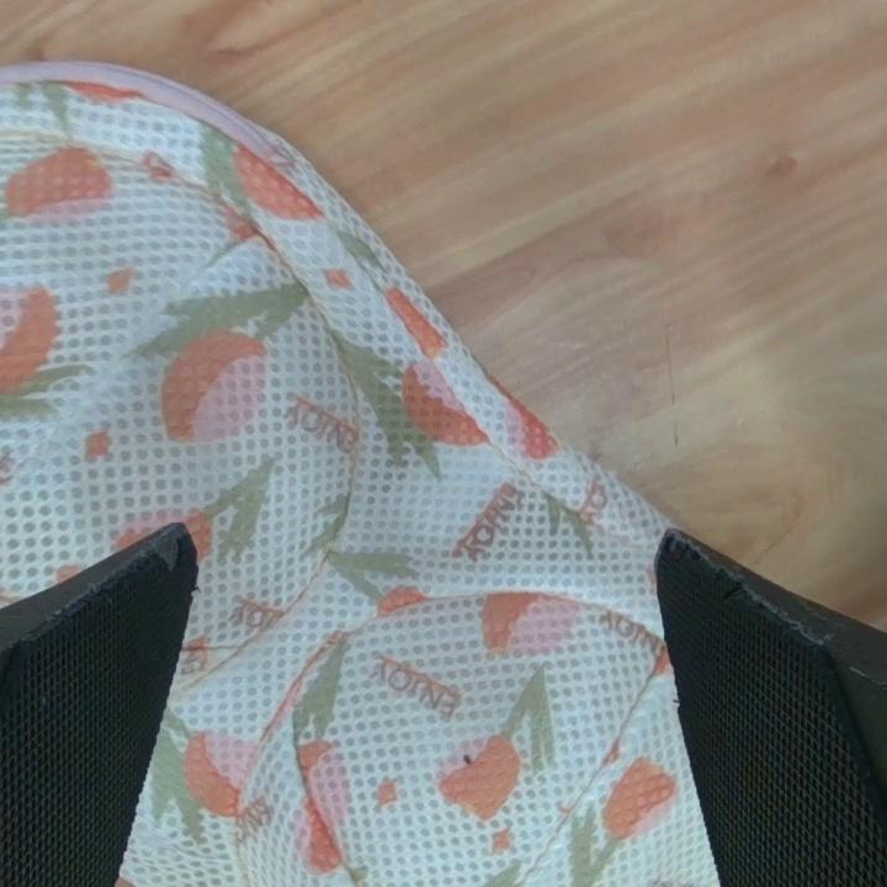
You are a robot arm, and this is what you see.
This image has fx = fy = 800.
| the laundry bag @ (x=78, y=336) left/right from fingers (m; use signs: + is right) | -0.076 |
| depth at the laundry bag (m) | 0.176 |
